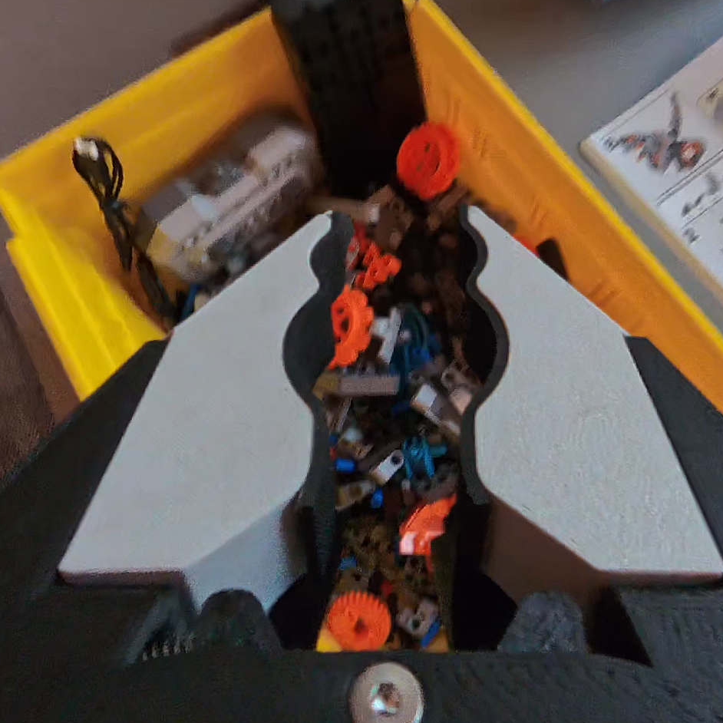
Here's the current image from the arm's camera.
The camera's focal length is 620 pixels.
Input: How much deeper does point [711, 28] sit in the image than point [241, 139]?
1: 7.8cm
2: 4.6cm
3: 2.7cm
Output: 2
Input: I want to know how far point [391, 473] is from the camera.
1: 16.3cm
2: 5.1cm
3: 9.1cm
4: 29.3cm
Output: 4
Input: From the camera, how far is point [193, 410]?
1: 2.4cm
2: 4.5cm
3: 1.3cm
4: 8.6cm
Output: 4
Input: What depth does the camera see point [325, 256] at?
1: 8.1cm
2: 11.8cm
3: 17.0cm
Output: 2
